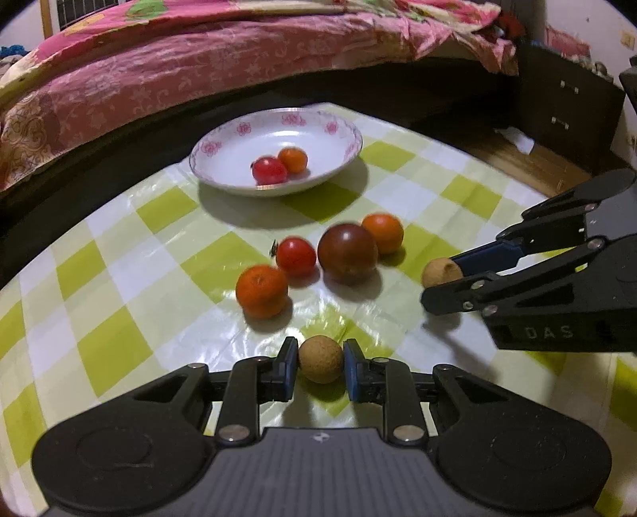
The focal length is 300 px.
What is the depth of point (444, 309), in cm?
16.4
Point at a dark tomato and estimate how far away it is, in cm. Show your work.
Location: (347, 253)
Edges: (320, 263), (374, 240)
Apparent span = sqrt((374 - 320)^2 + (263 - 240)^2) = 59 px
Physical span: about 4.0 cm
Distance from the camera = focal length * physical span / apparent span = 300 * 4.0 / 59 = 20.3 cm
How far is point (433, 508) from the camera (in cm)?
3.7
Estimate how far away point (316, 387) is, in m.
0.163
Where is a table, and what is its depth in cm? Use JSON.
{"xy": [120, 278], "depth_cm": 21.4}
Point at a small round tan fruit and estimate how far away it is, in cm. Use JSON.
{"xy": [321, 359], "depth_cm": 14.2}
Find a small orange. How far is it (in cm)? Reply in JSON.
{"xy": [293, 160], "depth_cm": 27.7}
